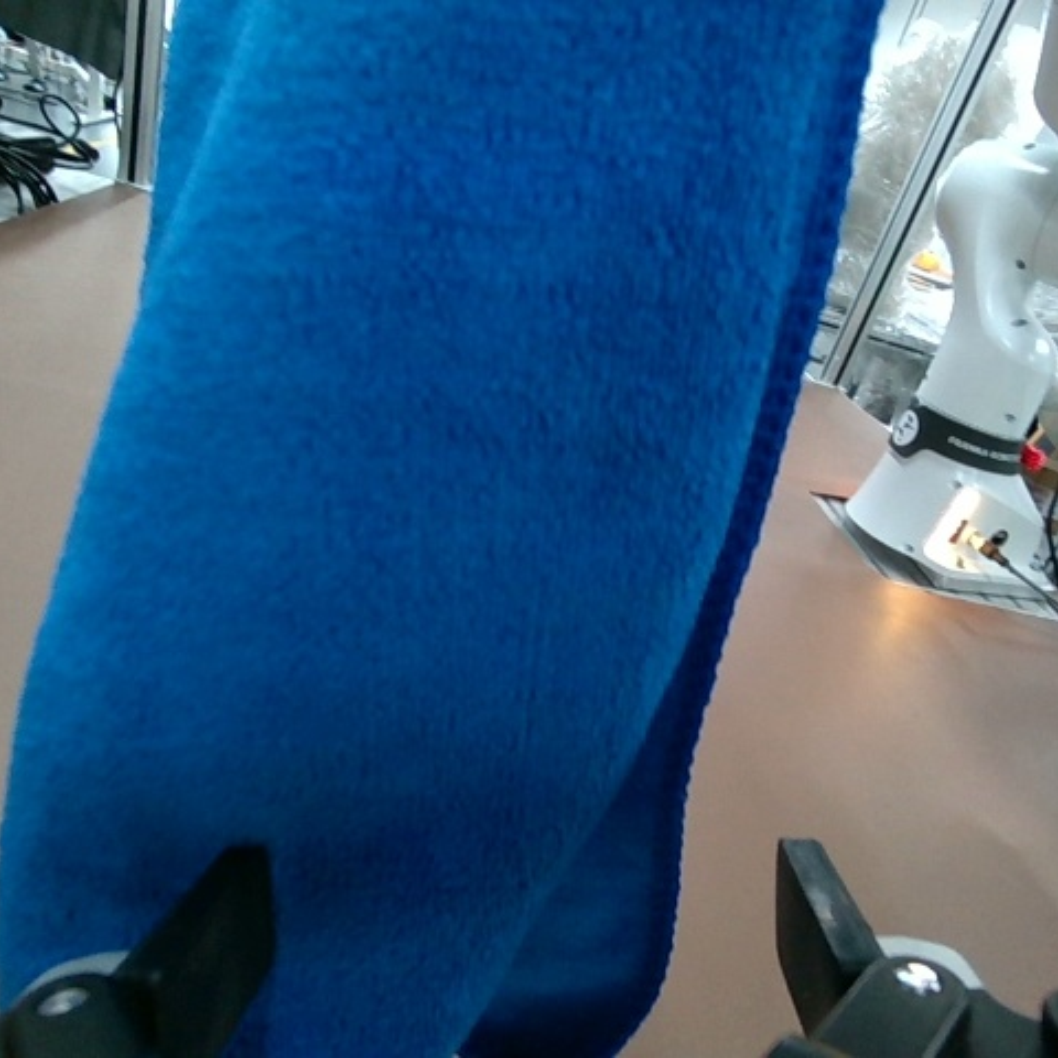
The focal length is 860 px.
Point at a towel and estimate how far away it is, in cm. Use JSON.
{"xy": [430, 472], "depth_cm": 12.8}
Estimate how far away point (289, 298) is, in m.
0.118
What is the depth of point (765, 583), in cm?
73.7
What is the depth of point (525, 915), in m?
0.158
